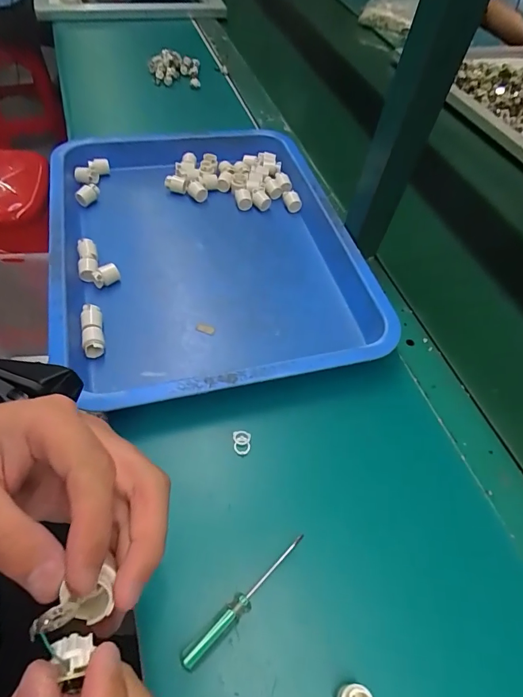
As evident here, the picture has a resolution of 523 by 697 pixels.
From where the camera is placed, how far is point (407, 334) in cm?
48.0

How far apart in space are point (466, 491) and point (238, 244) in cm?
37.8

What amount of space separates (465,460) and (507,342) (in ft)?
0.673

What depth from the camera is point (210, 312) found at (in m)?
0.458

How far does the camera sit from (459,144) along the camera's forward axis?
2.821 ft

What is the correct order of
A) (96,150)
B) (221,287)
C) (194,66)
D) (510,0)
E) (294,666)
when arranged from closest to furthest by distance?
(294,666) → (221,287) → (96,150) → (194,66) → (510,0)

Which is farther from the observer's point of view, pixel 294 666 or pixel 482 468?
pixel 482 468

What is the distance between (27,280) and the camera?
38.58 inches

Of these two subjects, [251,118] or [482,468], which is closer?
[482,468]

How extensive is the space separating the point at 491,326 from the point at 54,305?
0.506 m

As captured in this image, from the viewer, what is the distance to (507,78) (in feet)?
2.811

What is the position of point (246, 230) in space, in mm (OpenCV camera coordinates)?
(-21, -161, 568)

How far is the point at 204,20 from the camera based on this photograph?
1.058 m

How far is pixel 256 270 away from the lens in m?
0.515

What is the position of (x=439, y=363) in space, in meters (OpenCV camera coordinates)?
(0.194, 0.016, 0.460)

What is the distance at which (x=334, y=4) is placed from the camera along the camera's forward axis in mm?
1233

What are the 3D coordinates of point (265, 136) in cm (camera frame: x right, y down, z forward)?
(0.6, -33.0, 65.3)

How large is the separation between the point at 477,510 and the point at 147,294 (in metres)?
0.395

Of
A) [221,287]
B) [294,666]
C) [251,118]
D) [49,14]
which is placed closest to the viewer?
[294,666]

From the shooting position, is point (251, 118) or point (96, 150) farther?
point (251, 118)

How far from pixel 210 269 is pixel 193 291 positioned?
4.1cm

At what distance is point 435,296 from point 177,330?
1.092 ft

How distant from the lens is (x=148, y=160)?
0.601 metres
